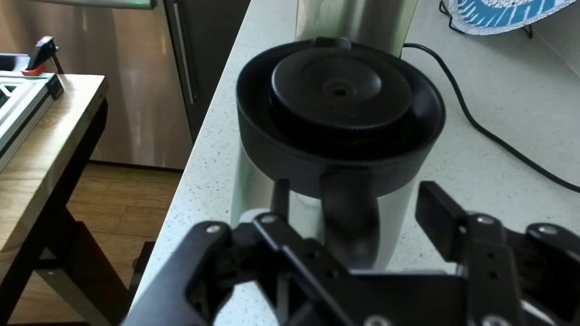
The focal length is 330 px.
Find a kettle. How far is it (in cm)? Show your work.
Position in the image: (341, 109)
Edges: (238, 114), (413, 176)
Apparent size = √((413 - 238)² + (176 - 114)²) = 186 px
Real size ≈ 10.8 cm
Depth = focal length × real size / apparent size = 330 × 10.8 / 186 = 19.2 cm
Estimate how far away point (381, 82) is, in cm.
20.8
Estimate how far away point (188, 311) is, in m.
0.080
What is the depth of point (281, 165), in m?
0.185
